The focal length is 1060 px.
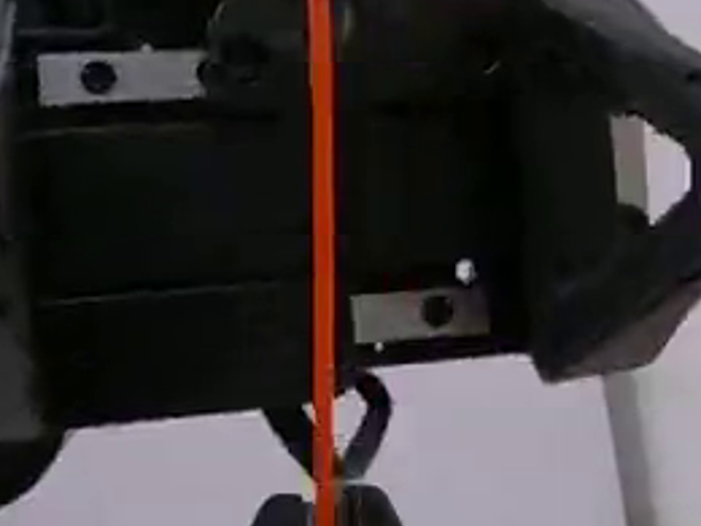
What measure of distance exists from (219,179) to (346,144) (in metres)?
0.023

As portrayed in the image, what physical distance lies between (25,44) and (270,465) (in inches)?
28.12

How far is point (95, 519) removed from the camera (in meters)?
0.834

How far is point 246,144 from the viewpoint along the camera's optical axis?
18.1cm

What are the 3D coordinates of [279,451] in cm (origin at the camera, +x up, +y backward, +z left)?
(-15.0, -87.1, 5.8)

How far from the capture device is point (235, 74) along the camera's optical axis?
17.4cm

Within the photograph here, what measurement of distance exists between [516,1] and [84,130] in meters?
0.077

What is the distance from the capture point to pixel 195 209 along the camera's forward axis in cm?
18.0

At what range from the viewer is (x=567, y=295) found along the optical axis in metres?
0.167

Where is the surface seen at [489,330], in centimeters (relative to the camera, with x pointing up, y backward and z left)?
(-1.2, -19.5, -2.5)

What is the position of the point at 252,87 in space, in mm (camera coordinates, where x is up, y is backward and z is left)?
(29, -174, 16)

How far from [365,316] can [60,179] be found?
58mm

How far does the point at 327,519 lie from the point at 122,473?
78.3cm

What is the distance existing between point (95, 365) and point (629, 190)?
0.090 meters

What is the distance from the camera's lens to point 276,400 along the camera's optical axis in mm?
176

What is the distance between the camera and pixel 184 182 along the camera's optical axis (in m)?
0.180

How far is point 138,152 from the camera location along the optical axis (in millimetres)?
179

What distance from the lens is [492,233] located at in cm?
19.7
